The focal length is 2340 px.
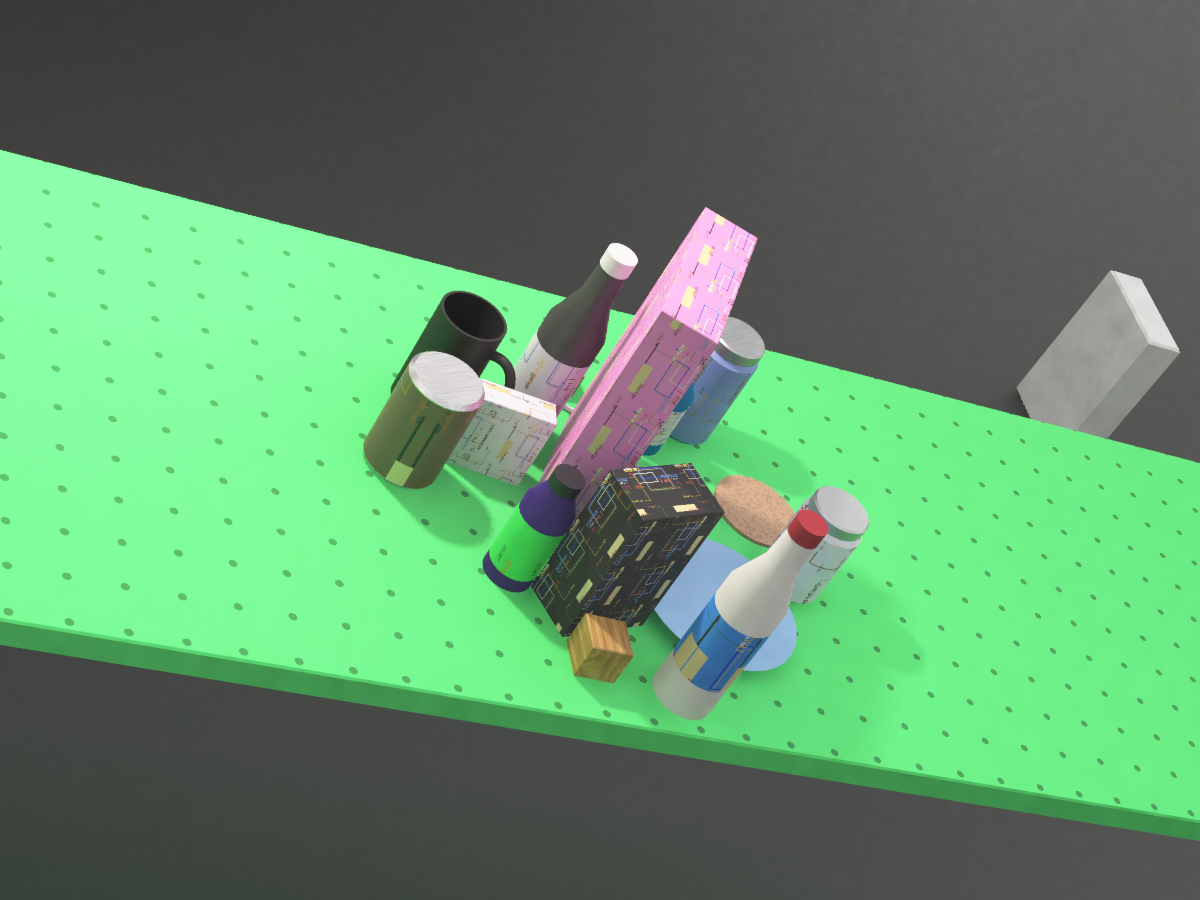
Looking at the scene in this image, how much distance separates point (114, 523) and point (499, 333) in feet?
1.418

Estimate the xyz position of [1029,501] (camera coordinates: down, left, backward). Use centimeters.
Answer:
(5.7, -47.8, -261.0)

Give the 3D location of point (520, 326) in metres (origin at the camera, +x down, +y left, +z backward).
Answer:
(-0.126, 0.081, -2.382)

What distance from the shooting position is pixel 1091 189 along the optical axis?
15.654 feet

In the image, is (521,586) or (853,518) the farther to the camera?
(853,518)

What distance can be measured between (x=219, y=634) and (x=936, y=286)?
2499 mm

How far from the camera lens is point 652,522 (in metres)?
1.994

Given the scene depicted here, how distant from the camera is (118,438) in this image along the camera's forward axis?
6.513ft

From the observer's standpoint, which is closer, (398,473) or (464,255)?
(398,473)

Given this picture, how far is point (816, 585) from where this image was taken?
2.251 meters

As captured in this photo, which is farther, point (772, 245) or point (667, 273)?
point (772, 245)

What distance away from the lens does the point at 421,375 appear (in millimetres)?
2059

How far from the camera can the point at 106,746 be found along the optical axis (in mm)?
2542

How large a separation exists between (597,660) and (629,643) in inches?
1.32

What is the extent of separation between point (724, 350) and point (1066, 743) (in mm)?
516

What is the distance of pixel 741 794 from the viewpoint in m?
2.973

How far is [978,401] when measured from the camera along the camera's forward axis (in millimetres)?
3952
